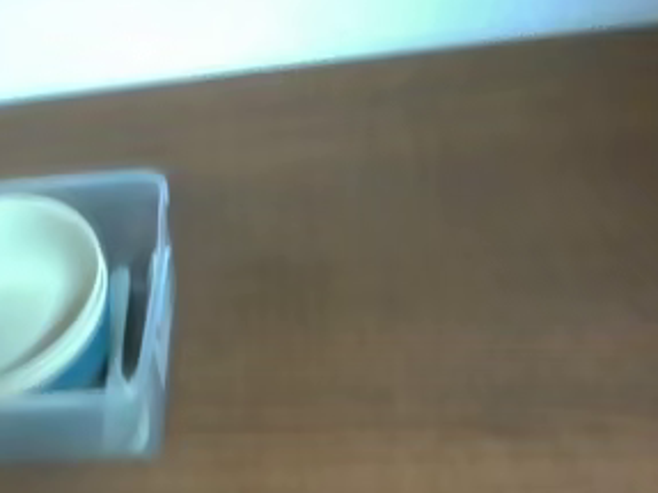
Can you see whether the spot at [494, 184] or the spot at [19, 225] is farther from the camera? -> the spot at [494, 184]
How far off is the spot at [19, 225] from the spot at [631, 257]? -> 0.441 m
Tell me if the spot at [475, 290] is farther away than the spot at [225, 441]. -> yes
